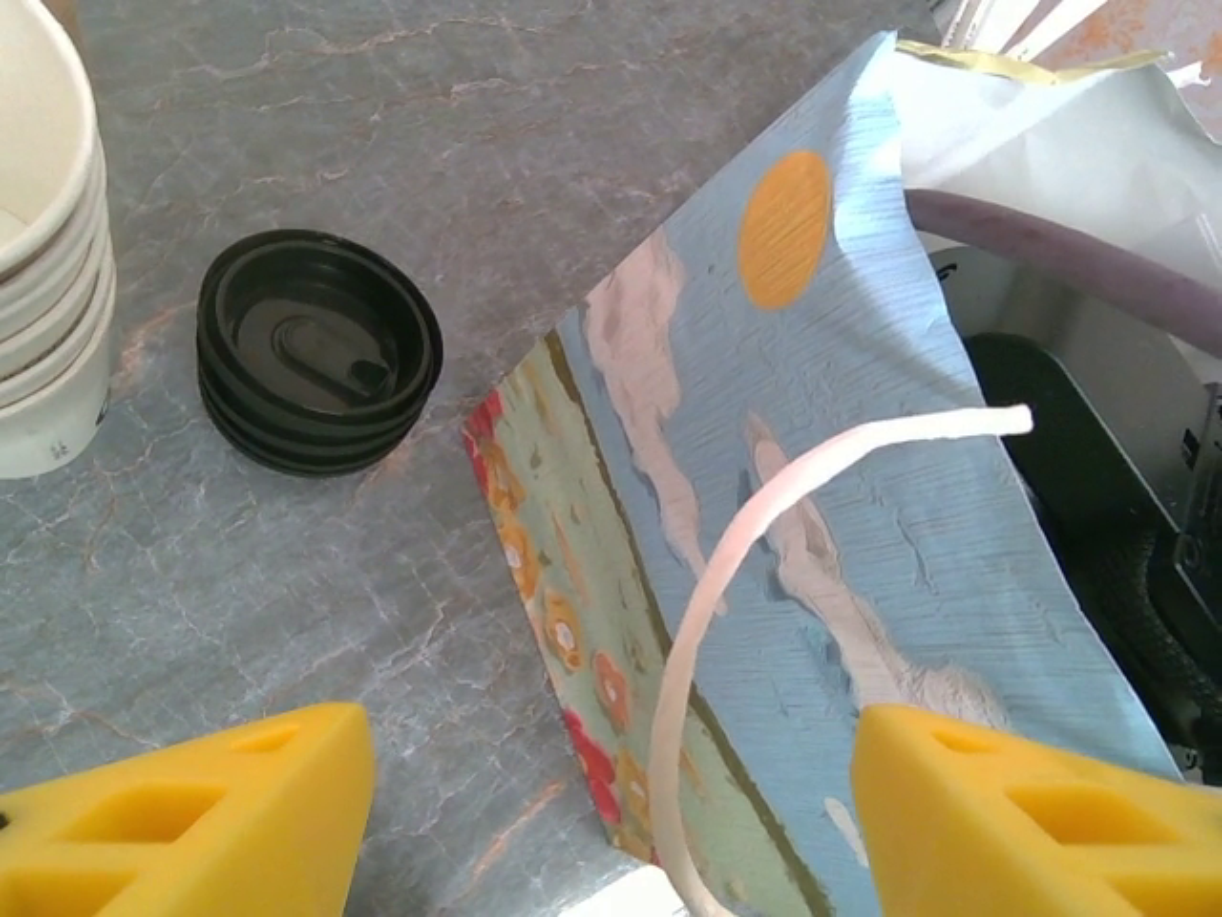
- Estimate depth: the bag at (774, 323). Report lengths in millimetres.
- approximately 157 millimetres
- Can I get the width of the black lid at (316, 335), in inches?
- approximately 4 inches
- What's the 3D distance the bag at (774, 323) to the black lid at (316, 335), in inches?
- approximately 8 inches
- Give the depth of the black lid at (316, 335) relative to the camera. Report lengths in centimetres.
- approximately 30 centimetres
